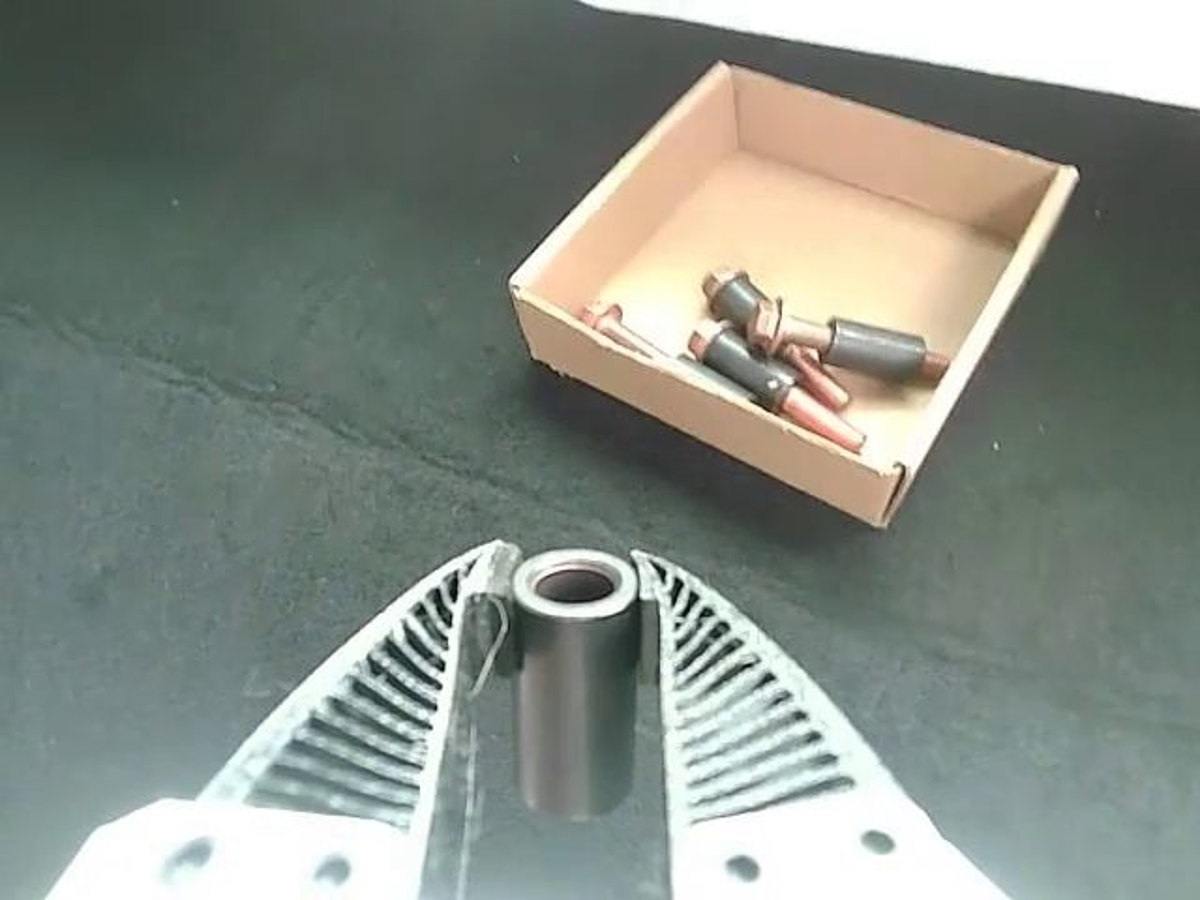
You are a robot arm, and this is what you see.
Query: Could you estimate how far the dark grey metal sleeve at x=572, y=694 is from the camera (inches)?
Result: 4.9
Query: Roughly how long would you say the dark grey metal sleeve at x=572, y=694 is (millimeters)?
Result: 41
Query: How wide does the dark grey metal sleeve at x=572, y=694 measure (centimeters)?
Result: 1.8
